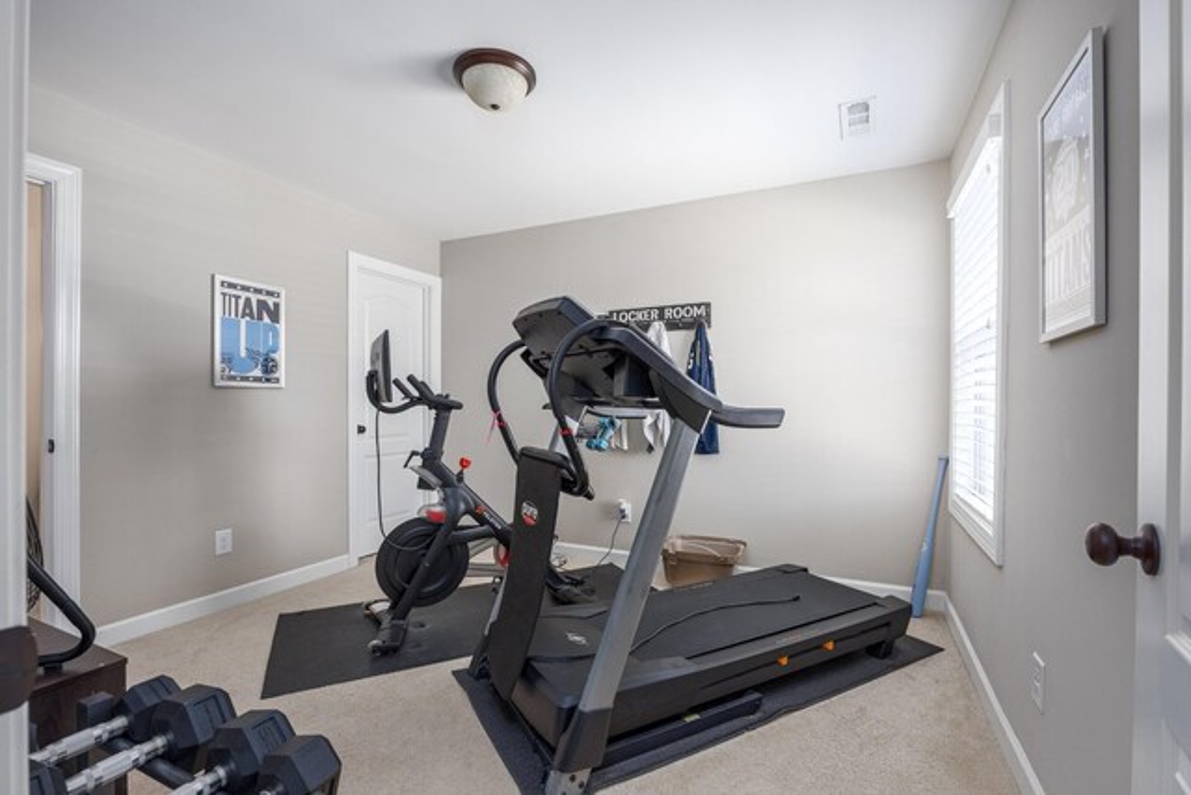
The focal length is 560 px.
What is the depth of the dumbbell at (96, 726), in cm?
87.8
